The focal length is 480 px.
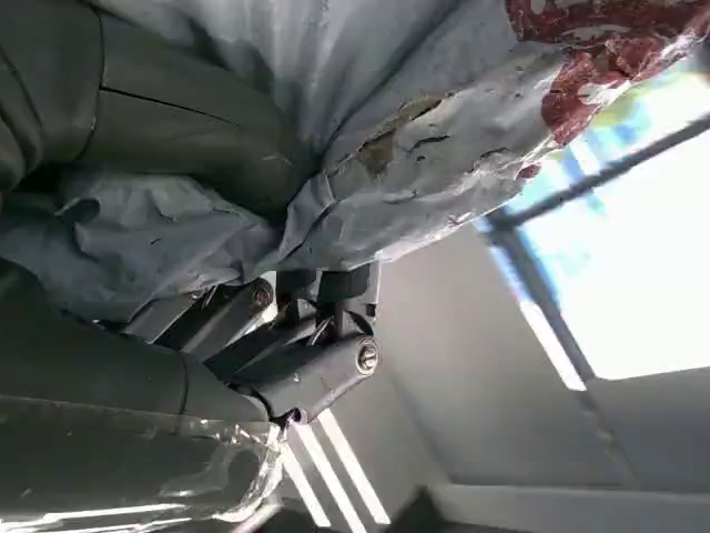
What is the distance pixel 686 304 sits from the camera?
8.721 feet

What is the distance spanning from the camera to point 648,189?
2614 millimetres

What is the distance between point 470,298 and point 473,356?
0.465m

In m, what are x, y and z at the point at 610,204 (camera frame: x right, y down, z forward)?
(1.430, -0.345, 2.756)

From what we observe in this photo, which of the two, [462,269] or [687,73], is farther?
[462,269]

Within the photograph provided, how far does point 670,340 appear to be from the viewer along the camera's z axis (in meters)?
2.760

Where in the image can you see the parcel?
[393,146]

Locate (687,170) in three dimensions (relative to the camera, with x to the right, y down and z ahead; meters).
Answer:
(1.661, -0.481, 2.475)

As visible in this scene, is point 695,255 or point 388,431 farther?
point 388,431

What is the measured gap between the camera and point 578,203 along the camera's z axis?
2.869 m

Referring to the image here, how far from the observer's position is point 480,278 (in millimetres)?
3275

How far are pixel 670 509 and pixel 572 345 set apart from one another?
1008 mm

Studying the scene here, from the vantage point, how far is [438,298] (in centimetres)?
356.2

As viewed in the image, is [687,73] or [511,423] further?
[511,423]

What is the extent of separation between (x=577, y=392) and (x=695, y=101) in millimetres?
1761

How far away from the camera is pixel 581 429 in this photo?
3.149m

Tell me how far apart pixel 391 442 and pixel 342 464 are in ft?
1.548

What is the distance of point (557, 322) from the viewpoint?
3.118 m
